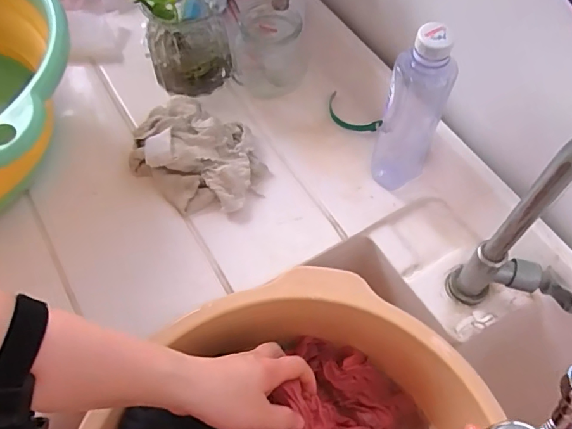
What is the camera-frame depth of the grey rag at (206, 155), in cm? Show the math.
Edge pixels: (147, 115), (248, 200)
Real size parallel to the image plane ≈ 14.6 cm
Size in the image = √((248 − 147)² + (200 − 115)²) = 132 px
Focal length ≈ 480 px
Distance from the camera = focal length × real size ÷ size in the image = 480 × 14.6 ÷ 132 = 53.1 cm
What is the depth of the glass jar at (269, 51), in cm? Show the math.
Edge pixels: (267, 4), (267, 98)
Real size parallel to the image plane ≈ 11.3 cm
Size in the image = 98 − 4 = 94 px
Distance from the camera = focal length × real size ÷ size in the image = 480 × 11.3 ÷ 94 = 57.7 cm
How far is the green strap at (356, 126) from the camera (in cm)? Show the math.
Edge pixels: (328, 101), (378, 130)
Real size parallel to the image plane ≈ 7.1 cm
Size in the image = √((378 − 328)² + (130 − 101)²) = 58 px
Distance from the camera = focal length × real size ÷ size in the image = 480 × 7.1 ÷ 58 = 58.8 cm
